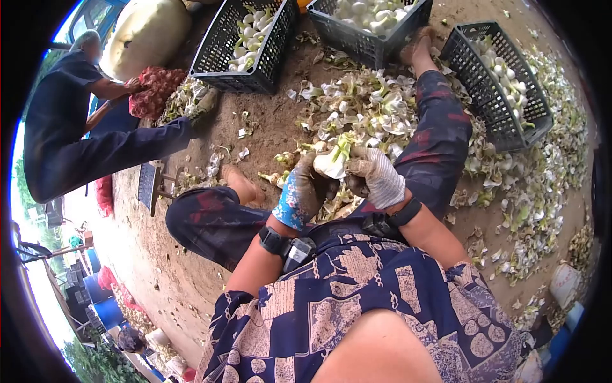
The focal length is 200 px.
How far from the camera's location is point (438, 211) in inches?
15.43

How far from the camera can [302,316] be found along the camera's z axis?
18.8 centimetres

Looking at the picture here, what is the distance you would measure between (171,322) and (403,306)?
2037 millimetres

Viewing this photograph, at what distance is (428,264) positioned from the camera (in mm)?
222

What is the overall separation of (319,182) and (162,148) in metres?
0.70

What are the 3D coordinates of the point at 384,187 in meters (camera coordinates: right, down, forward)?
(0.113, -0.010, 0.278)

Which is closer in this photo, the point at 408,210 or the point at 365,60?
the point at 408,210

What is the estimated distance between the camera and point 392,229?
31.7cm

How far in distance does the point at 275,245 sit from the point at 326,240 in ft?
0.28

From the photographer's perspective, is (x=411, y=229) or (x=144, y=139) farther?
(x=144, y=139)

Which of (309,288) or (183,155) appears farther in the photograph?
(183,155)

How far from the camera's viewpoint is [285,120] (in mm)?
708

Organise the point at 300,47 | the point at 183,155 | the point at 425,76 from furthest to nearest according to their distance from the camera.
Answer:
the point at 183,155, the point at 300,47, the point at 425,76

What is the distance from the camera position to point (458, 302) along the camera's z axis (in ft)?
0.52

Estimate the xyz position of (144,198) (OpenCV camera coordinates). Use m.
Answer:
(-0.879, 0.026, 0.774)

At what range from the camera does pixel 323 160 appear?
1.021ft

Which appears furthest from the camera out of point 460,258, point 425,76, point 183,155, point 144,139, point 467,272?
point 183,155

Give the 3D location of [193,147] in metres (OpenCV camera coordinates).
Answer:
(-0.572, -0.230, 0.831)

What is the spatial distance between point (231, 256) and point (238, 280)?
63 millimetres

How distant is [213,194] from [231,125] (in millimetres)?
488

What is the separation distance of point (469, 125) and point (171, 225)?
2.206 feet

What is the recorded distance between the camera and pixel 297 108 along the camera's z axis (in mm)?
686

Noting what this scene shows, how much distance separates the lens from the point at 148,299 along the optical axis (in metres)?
1.26
